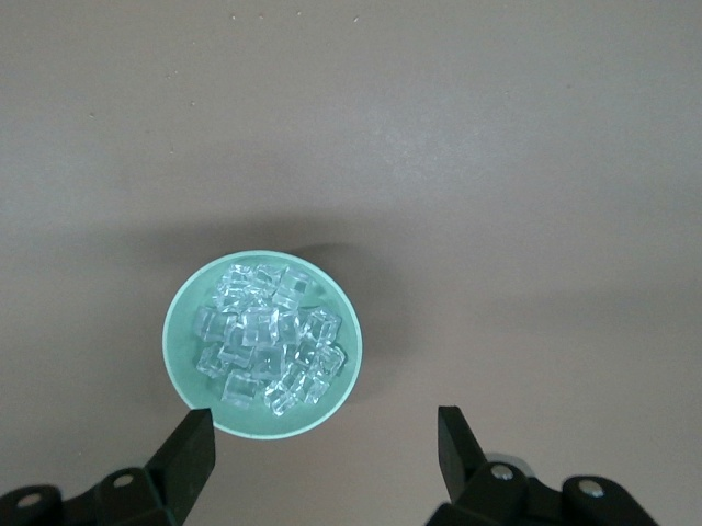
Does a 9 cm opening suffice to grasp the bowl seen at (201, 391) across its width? no
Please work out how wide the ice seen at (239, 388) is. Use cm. Probably around 2.3 cm.
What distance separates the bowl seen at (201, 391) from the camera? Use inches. The bowl seen at (201, 391) sits about 12.2 in away.
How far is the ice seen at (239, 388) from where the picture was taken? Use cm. That's 31.7 cm.
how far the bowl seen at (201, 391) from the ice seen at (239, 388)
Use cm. I get 2.7 cm.
